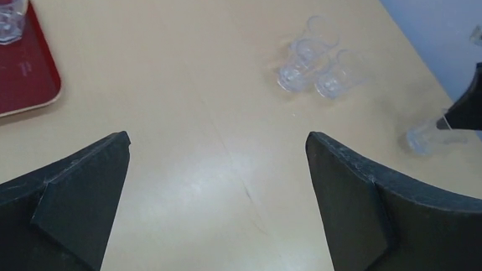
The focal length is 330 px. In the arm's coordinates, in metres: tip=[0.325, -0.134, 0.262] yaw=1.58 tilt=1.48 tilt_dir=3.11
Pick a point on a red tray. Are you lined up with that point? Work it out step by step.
Red tray: pixel (11, 79)
Where the gripper would land, going straight down: (131, 238)
Error right in the picture ~ -0.160 m
Error up in the picture ~ 0.152 m
Picture right, in the arm's axes = (cos(yaw), sin(yaw)) = (cos(1.58), sin(1.58)) = (-0.009, 1.000)
Picture up, in the arm's axes = (-sin(yaw), cos(yaw)) = (-1.000, -0.009)
Move = error right * picture right + error up * picture up = -0.160 * (-0.009, 1.000) + 0.152 * (-1.000, -0.009) = (-0.151, -0.161) m
New position = tip + move = (0.325, -0.134) + (-0.151, -0.161) = (0.174, -0.295) m
Length of the move = sqrt((-0.151)**2 + (-0.161)**2) = 0.221 m
Lined up (within 0.02 m)? 0.221 >= 0.02, so no
